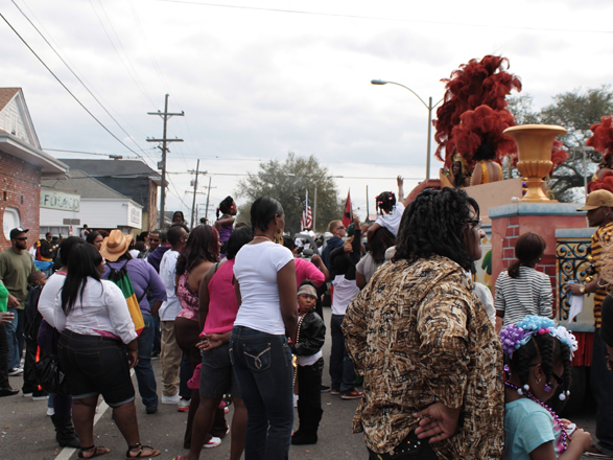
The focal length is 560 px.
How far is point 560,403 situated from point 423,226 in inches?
36.3

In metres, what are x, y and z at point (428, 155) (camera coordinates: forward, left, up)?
(25.84, -5.55, 3.39)

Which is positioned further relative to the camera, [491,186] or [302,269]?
[491,186]

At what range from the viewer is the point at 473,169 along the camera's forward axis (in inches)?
316

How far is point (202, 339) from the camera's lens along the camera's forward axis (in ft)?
13.3

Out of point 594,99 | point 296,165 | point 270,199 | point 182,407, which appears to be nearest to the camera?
point 270,199

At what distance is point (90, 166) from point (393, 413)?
61407mm

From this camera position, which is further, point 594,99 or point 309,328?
point 594,99

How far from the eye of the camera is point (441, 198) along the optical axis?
89.1 inches

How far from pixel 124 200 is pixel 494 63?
42.7 meters

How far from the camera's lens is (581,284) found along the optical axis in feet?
15.2

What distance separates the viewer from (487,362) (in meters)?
2.00

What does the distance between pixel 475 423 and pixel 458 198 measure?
0.85 meters

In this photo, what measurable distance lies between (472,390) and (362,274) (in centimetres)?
360

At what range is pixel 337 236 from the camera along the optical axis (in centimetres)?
937

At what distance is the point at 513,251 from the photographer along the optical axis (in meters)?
5.59

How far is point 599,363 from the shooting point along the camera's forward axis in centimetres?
455

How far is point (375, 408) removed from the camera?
2.15 metres

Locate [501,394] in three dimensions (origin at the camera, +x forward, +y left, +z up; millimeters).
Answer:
(2059, -708, -597)

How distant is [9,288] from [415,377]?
773 centimetres

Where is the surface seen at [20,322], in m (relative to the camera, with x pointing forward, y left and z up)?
(8.39, 4.31, -1.39)

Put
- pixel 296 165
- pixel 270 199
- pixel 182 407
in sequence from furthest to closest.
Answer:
pixel 296 165
pixel 182 407
pixel 270 199
